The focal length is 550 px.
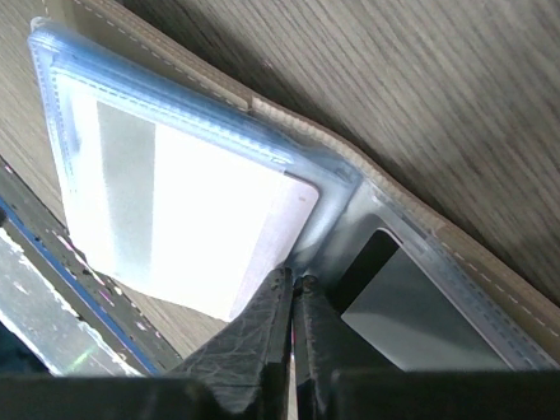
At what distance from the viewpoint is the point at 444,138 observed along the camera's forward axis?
9.1 cm

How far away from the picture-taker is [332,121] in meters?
0.107

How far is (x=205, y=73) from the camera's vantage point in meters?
0.111

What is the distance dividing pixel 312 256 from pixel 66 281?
0.251 m

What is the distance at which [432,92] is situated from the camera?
0.088 metres

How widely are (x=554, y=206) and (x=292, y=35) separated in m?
0.054

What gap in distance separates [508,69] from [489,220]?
0.030 meters

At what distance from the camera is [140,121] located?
11.3 cm

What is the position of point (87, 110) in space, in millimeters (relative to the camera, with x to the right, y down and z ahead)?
(-40, -21, 116)

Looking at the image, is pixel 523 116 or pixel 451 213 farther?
pixel 451 213

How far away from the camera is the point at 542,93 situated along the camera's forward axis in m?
0.075

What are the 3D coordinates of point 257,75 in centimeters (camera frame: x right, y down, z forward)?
(-0.4, -2.7, 11.3)

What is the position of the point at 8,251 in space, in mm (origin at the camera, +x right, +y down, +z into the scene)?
(-192, 29, 397)

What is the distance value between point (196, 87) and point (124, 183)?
0.115 ft

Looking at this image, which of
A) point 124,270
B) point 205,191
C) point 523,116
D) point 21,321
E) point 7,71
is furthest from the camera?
point 21,321

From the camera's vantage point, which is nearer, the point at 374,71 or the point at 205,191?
the point at 374,71

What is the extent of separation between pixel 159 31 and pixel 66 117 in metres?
0.028

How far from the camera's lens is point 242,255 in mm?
142

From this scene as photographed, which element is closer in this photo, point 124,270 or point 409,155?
point 409,155

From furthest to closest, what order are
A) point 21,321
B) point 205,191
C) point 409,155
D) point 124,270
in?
point 21,321
point 124,270
point 205,191
point 409,155

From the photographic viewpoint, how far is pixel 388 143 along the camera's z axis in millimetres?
101

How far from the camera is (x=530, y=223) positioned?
91 millimetres

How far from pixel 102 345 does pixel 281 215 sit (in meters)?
0.312
